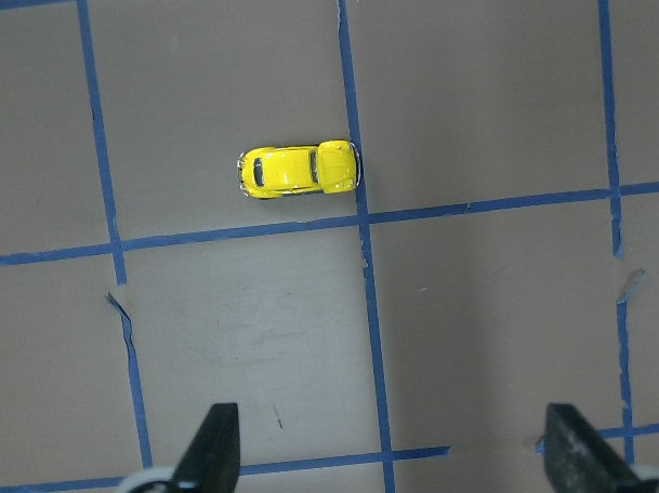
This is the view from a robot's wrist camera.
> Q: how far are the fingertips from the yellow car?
approx 31.5 cm
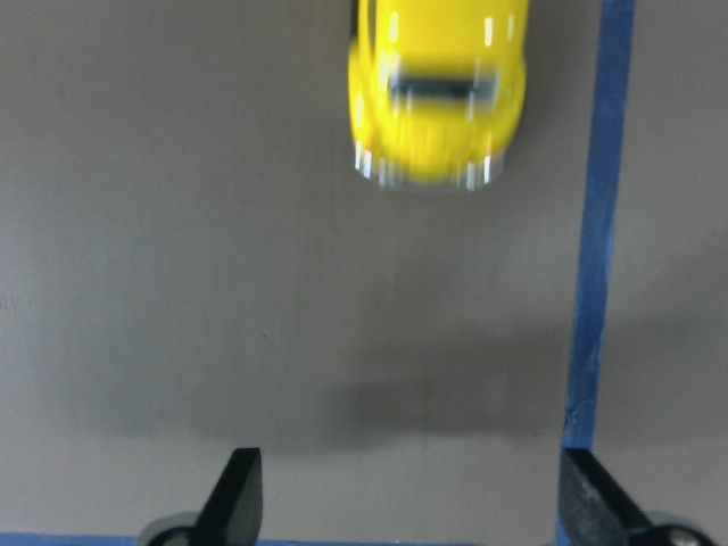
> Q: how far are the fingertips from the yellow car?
approx 11.3 cm
